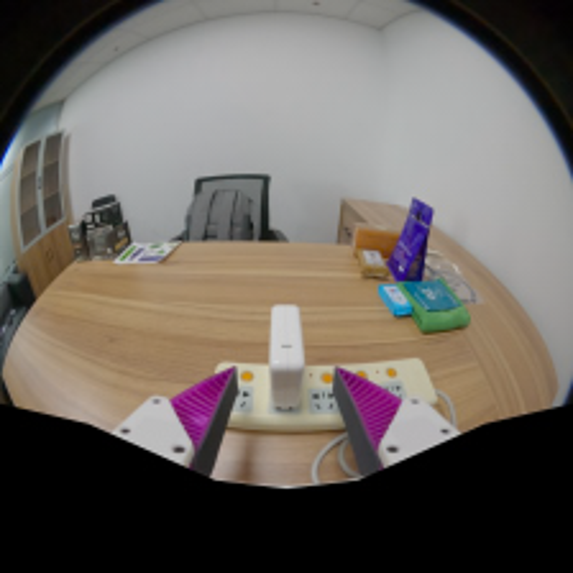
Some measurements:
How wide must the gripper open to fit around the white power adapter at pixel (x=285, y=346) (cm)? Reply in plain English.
It measures about 2.5 cm.
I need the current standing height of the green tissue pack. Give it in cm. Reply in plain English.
Its top is 3.2 cm up.
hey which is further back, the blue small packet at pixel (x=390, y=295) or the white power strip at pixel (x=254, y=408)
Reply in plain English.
The blue small packet is farther.
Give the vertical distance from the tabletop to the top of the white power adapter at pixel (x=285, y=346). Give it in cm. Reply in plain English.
It reaches 11.5 cm.
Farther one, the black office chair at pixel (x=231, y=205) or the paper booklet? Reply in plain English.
The black office chair is more distant.
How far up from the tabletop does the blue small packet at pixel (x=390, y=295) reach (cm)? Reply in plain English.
It stands 2.3 cm high.
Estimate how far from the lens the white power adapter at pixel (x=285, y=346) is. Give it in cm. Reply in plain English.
Approximately 17.3 cm.
